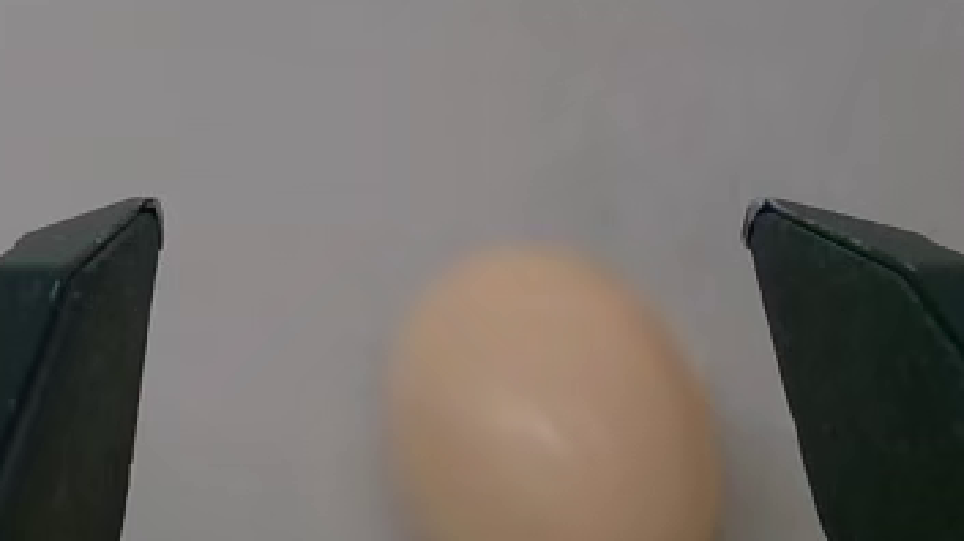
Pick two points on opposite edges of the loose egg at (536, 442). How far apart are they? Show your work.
Actual size ≈ 4.0 cm
Endpoints: (386, 442), (719, 442)
Apparent size = 719 - 386 = 333 px
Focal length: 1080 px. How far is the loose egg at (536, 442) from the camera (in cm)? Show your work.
Distance = focal length × actual size / apparent size = 1080 × 4.0 / 333 = 13.0 cm
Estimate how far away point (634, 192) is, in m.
0.183
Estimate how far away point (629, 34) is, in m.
0.210
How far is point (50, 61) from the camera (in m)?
0.229
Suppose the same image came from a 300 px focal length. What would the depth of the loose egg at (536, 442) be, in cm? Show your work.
Distance = focal length × actual size / apparent size = 300 × 4.0 / 333 = 3.6 cm
